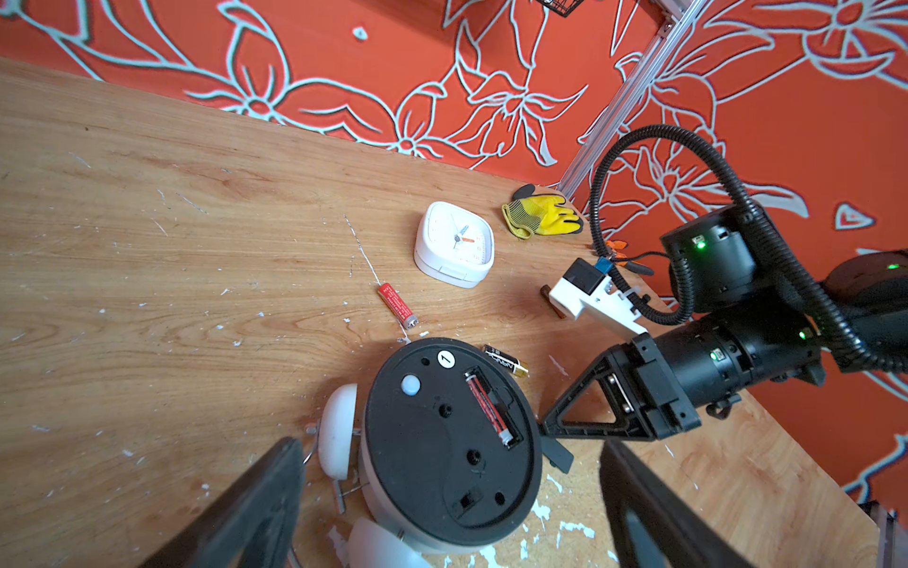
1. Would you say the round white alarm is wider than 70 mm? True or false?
True
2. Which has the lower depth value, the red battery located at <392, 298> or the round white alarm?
Pretty sure it's the red battery.
